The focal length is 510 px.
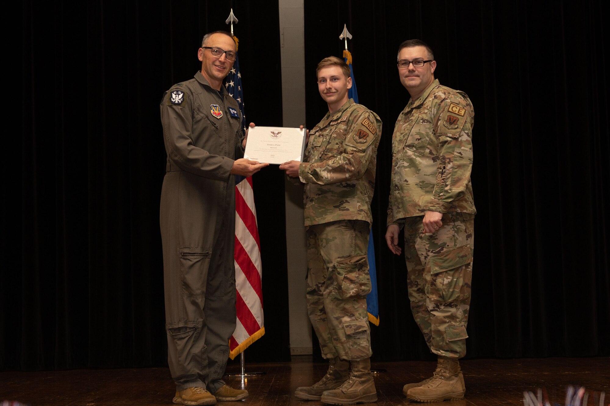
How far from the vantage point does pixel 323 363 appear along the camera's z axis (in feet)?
14.0

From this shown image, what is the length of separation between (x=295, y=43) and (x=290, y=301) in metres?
2.48

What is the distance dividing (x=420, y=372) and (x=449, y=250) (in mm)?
1501

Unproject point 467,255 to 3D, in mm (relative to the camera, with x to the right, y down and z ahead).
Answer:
(821, 266, 2598)

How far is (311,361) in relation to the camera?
439cm

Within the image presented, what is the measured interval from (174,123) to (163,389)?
5.47 ft

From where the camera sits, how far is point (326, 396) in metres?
2.49

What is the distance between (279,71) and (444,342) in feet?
9.46

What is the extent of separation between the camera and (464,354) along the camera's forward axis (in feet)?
8.39

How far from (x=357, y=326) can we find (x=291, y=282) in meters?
2.35

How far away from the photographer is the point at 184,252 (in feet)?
8.50

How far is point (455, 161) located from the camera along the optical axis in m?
2.56

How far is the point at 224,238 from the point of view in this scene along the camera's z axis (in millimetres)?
2824

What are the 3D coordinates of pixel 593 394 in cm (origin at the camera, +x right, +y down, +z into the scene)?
(145, 96, 260)

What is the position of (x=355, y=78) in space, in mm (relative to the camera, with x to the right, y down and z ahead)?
(445, -1104, 4566)

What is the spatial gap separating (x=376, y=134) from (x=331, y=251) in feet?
2.20

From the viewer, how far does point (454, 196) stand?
8.25 ft

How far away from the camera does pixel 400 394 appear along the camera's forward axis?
2760 millimetres
